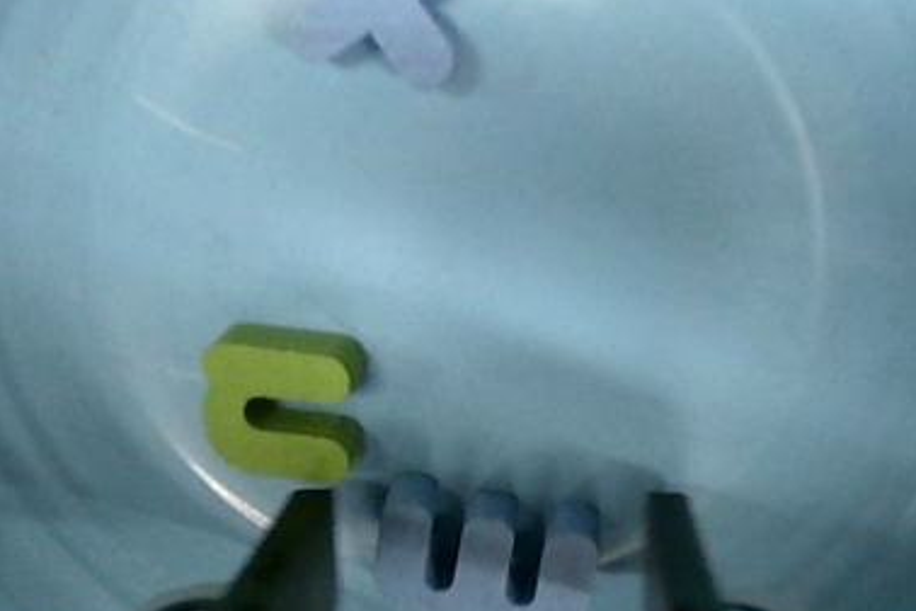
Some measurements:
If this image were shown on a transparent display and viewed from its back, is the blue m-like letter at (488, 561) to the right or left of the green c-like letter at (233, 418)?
Left
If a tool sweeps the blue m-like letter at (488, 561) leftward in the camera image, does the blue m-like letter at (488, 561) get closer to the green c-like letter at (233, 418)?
Yes
